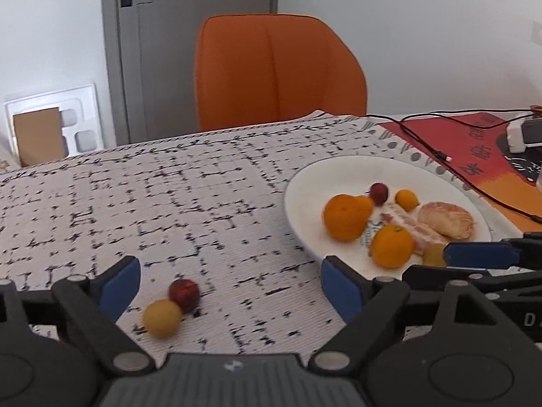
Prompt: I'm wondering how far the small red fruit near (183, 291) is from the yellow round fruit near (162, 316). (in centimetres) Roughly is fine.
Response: 3 cm

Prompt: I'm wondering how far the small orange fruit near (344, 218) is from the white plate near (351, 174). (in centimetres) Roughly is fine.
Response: 9 cm

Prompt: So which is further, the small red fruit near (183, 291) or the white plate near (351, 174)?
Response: The white plate

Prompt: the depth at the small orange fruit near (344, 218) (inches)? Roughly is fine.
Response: 11 in

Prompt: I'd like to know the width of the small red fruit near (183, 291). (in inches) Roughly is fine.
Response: 1 in

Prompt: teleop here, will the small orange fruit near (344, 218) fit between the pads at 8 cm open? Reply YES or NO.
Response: YES

